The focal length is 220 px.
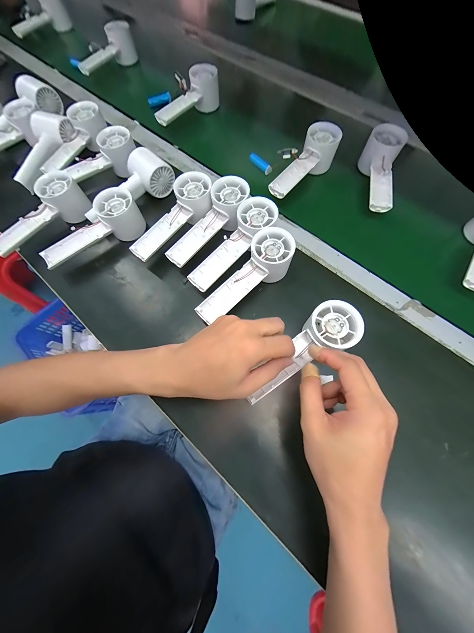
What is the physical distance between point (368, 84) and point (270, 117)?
609 mm

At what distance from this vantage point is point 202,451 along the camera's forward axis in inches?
10.20

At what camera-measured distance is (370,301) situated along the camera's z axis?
31.9cm

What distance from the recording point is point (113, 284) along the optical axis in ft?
1.106

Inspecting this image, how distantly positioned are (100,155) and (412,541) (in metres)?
0.689

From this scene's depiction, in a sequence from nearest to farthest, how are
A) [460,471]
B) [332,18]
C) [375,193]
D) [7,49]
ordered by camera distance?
1. [460,471]
2. [375,193]
3. [7,49]
4. [332,18]

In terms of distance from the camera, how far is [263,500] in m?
0.240

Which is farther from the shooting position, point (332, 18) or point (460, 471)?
point (332, 18)

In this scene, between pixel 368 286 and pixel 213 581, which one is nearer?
pixel 368 286

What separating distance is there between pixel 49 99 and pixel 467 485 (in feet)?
3.037

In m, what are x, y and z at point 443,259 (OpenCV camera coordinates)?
(0.355, -0.098, 0.377)

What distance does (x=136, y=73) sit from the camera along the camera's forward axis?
0.599 meters

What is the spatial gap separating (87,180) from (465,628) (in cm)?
73.9

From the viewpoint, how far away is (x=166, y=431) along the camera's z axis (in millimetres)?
413

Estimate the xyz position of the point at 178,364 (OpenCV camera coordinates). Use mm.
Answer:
(-55, 45, 206)

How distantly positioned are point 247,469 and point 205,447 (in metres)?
0.055

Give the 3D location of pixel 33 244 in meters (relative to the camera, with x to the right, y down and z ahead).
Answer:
(-0.336, -0.118, 0.361)

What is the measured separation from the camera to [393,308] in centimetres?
31.3

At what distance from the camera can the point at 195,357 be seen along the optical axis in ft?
0.660

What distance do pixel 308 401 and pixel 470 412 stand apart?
0.767 feet

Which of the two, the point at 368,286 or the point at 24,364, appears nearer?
the point at 24,364

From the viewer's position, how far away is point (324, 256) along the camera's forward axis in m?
0.345

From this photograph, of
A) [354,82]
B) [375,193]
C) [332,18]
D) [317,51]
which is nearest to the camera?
[375,193]
